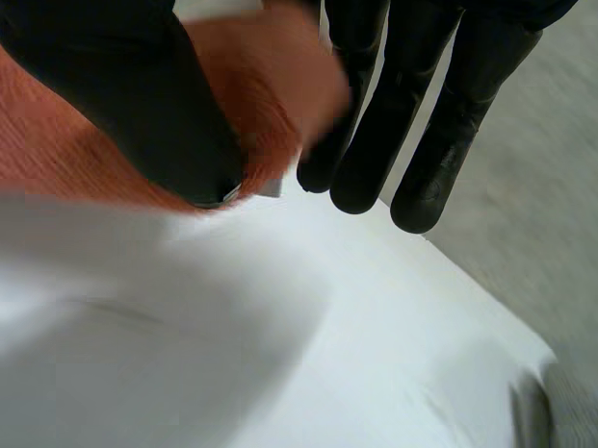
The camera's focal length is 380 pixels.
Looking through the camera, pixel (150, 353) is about 0.16 meters away.
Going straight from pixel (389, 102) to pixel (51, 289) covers 0.15 meters.
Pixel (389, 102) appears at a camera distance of 0.13 meters.
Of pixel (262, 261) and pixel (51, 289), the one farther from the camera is pixel (262, 261).
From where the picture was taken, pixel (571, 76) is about 0.50 meters away.
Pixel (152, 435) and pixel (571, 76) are 0.62 meters apart.
